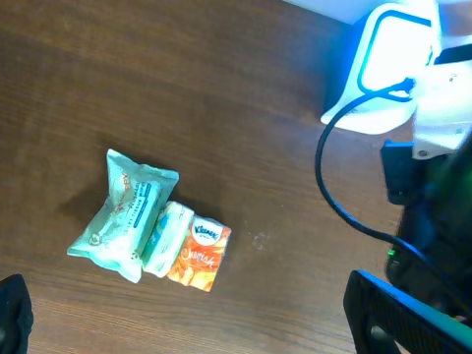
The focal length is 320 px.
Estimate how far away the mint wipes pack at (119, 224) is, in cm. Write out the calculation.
Actual size ~ 11.8 cm
Endpoints: (102, 267), (144, 164)
Size in pixels = sqrt((144 - 102)**2 + (267 - 164)**2) = 111 px
Distance = focal length * actual size / size in pixels = 320 * 11.8 / 111 = 34.0 cm
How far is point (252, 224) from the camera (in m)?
0.39
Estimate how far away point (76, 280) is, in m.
0.35
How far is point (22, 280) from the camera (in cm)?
9.3
